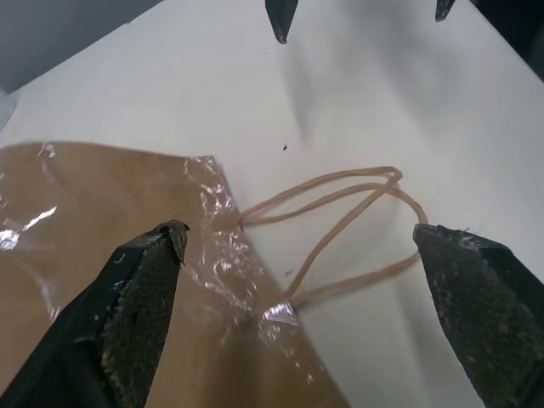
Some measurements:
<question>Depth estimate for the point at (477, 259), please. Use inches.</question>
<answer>2.8 in</answer>
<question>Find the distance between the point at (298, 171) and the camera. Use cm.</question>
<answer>21.9 cm</answer>
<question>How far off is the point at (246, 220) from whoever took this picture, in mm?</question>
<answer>215 mm</answer>
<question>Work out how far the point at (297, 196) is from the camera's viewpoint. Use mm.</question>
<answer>207 mm</answer>
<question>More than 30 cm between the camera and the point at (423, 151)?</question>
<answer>no</answer>
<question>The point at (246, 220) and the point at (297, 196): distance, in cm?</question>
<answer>3.6 cm</answer>
